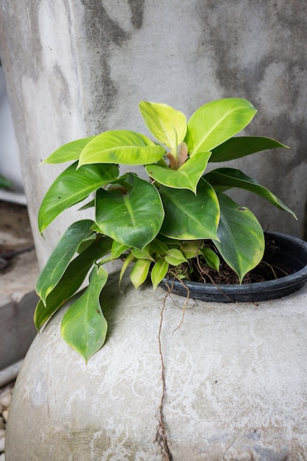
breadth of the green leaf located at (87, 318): 0.08 m.
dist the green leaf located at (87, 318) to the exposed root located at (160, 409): 0.25 m.
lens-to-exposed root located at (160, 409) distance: 1.37 m.
